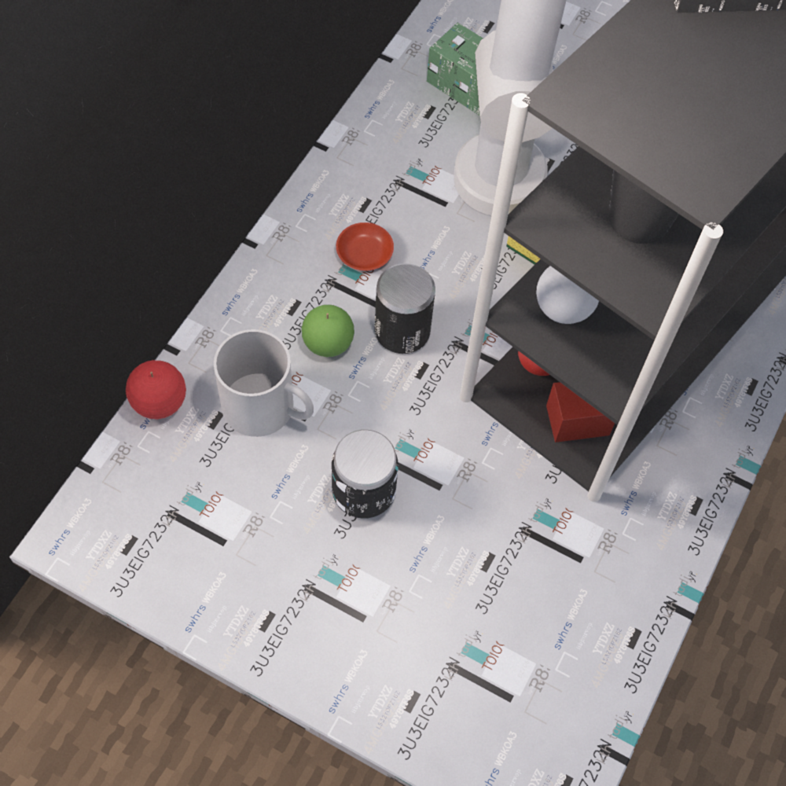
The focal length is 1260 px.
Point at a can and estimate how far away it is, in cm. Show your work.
Position in the image: (404, 308)
Opposite edges: (376, 306), (432, 311)
Size in pixels = √((432 - 376)² + (311 - 306)²) = 56 px
Actual size ≈ 7.1 cm
Distance = focal length × actual size / size in pixels = 1260 × 7.1 / 56 = 159.8 cm
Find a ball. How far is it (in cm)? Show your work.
Position in the image: (563, 298)
Opposite edges: (537, 283), (586, 318)
Size in pixels = √((586 - 537)² + (318 - 283)²) = 60 px
Actual size ≈ 6.7 cm
Distance = focal length × actual size / size in pixels = 1260 × 6.7 / 60 = 140.7 cm
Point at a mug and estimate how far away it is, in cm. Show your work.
Position in the image: (255, 373)
Opposite edges: (236, 333), (276, 430)
Size in pixels = √((276 - 236)² + (430 - 333)²) = 105 px
Actual size ≈ 13.5 cm
Distance = focal length × actual size / size in pixels = 1260 × 13.5 / 105 = 162.0 cm
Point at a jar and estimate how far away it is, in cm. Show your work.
Position in the image: (364, 474)
Opposite edges: (332, 474), (397, 474)
Size in pixels = 397 - 332 = 65 px
Actual size ≈ 7.7 cm
Distance = focal length × actual size / size in pixels = 1260 × 7.7 / 65 = 149.3 cm
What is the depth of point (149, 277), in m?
2.22
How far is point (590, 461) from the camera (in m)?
1.57
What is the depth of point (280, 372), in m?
1.59
